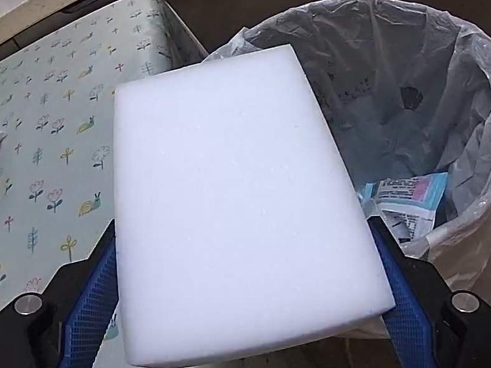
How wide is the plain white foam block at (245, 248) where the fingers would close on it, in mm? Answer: ~67mm.
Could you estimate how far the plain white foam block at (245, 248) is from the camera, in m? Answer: ~0.095m.
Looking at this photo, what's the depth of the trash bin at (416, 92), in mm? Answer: ~380mm.
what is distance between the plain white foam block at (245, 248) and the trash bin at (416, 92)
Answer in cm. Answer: ~34.2cm.
